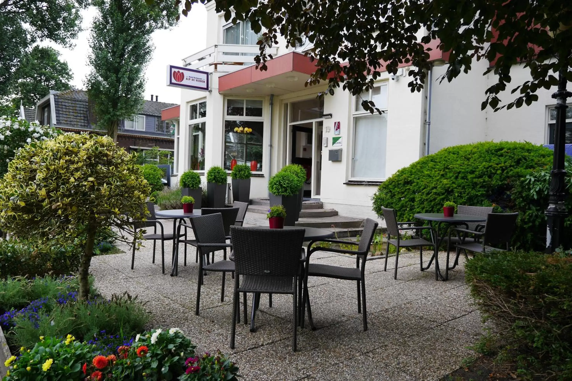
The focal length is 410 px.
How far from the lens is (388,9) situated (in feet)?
12.9

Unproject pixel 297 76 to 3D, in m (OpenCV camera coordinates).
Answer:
(0.31, -2.97, 10.68)

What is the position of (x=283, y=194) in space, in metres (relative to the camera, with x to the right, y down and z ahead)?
(-0.04, 0.09, 8.48)

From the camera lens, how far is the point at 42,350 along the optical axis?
89.2 inches

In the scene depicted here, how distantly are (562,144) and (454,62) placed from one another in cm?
207

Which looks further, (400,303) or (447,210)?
(447,210)

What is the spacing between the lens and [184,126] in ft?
47.8

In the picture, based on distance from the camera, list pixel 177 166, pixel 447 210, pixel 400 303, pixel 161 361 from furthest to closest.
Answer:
pixel 177 166 > pixel 447 210 > pixel 400 303 > pixel 161 361

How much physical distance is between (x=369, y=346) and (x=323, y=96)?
2.71m

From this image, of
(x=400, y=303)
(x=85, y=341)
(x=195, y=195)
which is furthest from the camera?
(x=195, y=195)

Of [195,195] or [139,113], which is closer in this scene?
[195,195]

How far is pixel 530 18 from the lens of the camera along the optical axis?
2.93 m

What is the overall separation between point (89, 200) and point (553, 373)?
3.12 meters

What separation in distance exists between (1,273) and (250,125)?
9.40m

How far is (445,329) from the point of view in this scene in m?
3.40

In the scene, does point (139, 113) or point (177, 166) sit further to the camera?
point (139, 113)

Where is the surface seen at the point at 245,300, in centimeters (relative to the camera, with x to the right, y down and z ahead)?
(-34, 94, 350)

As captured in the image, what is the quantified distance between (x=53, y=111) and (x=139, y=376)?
26.2 metres

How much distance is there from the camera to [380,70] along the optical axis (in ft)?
30.0

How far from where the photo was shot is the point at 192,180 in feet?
36.0

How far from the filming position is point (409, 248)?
7.41m

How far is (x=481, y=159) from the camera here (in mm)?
6852

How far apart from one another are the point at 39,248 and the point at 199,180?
8.03 meters
